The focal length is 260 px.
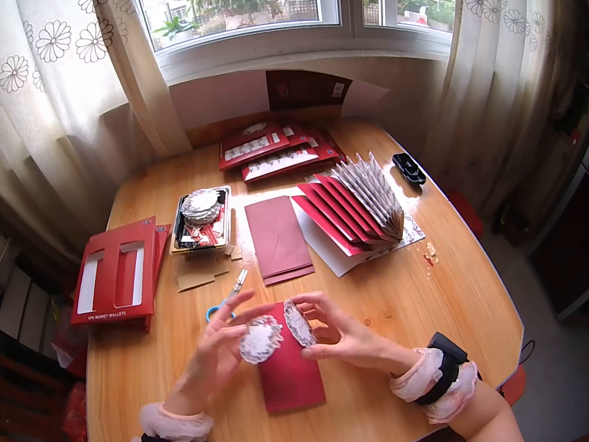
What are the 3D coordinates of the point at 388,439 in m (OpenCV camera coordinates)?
(0.152, 0.312, 0.267)

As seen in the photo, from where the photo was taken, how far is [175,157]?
748mm

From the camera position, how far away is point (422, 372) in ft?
0.89

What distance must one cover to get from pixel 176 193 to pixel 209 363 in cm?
47.2

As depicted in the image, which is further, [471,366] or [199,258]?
[199,258]

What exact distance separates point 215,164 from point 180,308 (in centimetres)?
42.0

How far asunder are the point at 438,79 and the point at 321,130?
0.51 m

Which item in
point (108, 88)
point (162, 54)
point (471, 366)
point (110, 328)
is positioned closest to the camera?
point (471, 366)

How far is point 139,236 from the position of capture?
1.545ft

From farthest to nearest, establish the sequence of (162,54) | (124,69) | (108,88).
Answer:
1. (162,54)
2. (108,88)
3. (124,69)

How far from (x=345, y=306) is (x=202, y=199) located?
36.2cm

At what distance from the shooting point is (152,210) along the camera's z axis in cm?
60.0

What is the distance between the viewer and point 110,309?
0.36 metres

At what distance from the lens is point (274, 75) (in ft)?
2.07

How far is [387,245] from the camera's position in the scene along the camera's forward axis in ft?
1.61

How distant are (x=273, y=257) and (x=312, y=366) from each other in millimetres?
211

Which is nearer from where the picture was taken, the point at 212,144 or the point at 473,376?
the point at 473,376

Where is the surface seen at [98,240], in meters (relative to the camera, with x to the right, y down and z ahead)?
(-0.433, 0.040, 0.467)

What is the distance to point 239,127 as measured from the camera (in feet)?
2.48

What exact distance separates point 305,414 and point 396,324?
20.4 cm

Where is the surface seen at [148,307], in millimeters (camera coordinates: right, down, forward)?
(-243, 146, 377)

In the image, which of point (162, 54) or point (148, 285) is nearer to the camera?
point (148, 285)

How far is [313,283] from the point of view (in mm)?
452
